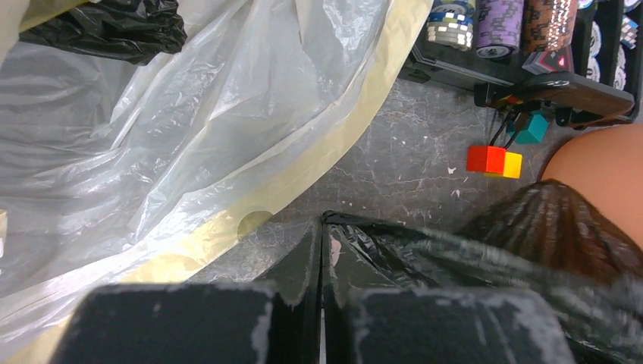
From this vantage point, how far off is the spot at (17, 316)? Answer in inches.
~6.9 inches
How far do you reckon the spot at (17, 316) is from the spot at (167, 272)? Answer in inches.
~3.0 inches
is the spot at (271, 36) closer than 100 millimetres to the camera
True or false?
false
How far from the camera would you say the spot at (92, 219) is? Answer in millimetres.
~202 millimetres
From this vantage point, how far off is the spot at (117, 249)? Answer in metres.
~0.195 metres
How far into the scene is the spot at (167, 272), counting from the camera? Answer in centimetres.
~22.1 centimetres
